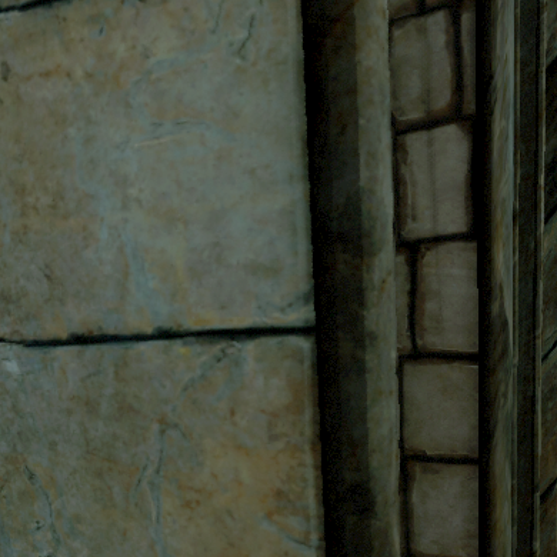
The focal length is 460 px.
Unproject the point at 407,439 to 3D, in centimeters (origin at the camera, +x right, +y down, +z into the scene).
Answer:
(40, 50, 134)

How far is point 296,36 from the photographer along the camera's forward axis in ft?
2.13

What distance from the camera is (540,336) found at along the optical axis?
137 centimetres

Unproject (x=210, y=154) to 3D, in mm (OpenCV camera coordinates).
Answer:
(-96, -169, 684)

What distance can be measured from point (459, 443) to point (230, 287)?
38.9 inches

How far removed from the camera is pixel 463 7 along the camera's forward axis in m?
1.33

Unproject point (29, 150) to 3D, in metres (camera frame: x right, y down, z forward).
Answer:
(-0.40, -0.20, 0.78)

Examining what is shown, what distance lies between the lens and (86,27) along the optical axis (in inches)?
29.4

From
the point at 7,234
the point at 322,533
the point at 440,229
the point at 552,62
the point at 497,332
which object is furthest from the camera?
the point at 552,62

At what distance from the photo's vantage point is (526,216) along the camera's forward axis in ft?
4.58

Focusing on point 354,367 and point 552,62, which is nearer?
point 354,367

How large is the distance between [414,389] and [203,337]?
87 centimetres

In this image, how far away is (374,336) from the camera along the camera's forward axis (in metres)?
0.58

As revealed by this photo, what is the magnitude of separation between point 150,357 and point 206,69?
0.42 meters

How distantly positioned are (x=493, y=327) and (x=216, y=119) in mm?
956

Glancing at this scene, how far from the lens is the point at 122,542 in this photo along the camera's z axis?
2.38 ft

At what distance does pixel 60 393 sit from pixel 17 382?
92 mm

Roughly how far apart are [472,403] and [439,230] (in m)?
0.51

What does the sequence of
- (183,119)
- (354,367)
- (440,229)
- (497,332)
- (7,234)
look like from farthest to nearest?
(440,229)
(497,332)
(7,234)
(183,119)
(354,367)

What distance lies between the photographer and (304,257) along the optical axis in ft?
2.10

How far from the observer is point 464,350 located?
1.29m

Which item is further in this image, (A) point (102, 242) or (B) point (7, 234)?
(B) point (7, 234)
